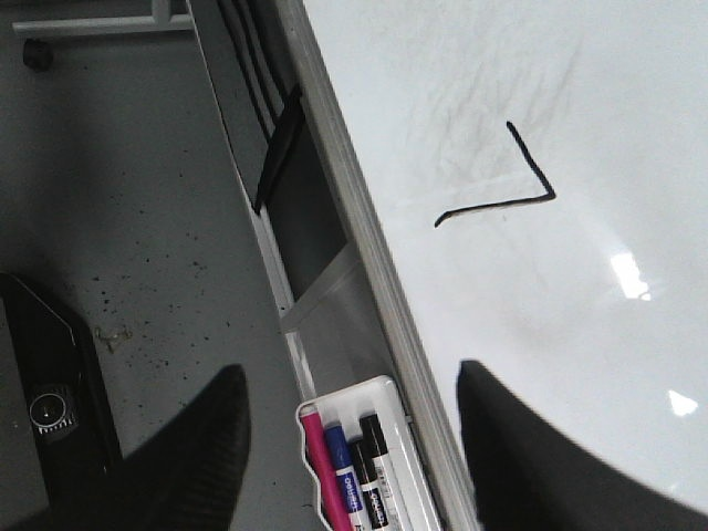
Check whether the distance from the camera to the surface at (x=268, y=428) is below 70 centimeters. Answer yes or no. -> No
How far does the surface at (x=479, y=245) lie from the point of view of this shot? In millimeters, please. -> 288 millimeters
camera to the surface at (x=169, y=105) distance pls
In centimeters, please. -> 122.5 centimeters
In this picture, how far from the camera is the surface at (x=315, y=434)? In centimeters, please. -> 42.4 centimeters
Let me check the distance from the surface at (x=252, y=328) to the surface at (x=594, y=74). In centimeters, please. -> 94.6 centimeters
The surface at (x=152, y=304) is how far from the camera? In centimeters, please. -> 107.2 centimeters
